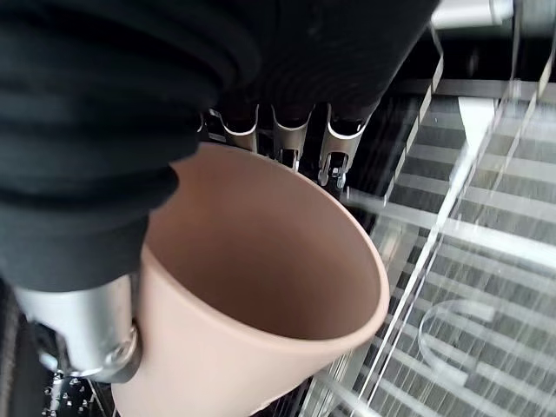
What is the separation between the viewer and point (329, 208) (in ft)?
0.425

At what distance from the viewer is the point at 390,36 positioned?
59 millimetres

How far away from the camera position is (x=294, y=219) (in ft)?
0.452

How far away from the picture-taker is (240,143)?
5.23 inches

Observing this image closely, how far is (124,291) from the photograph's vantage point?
65 mm

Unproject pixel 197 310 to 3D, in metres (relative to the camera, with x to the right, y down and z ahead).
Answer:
(-0.016, 0.020, 0.064)

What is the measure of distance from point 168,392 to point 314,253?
0.082m

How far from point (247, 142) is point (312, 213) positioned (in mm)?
47

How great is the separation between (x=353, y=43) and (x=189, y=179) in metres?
0.085

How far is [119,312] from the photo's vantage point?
66mm

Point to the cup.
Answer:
(261, 287)

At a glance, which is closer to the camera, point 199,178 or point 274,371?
point 274,371

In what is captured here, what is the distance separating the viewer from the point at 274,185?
135 mm

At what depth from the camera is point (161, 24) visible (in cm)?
4.0

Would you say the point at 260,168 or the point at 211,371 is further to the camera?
the point at 260,168

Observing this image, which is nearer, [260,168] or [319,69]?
[319,69]

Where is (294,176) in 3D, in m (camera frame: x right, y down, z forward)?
(0.015, -0.023, 0.133)
